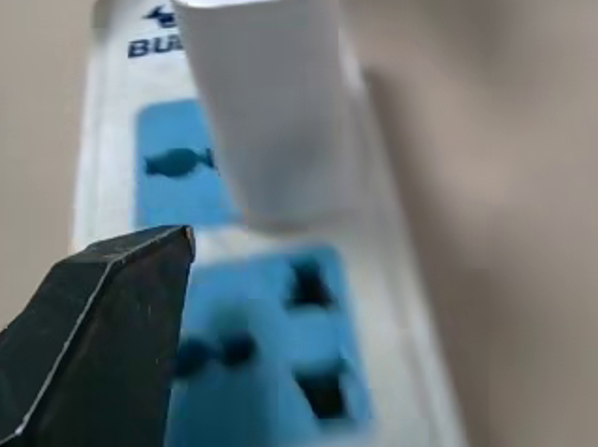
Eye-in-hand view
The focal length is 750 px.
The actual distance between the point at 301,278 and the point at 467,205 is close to 5.4 centimetres.
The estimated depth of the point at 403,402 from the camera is 11.0 centimetres.
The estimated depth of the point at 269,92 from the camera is 10.8 centimetres.
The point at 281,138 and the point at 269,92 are 0.9 centimetres apart.
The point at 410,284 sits 12.3 centimetres from the camera.
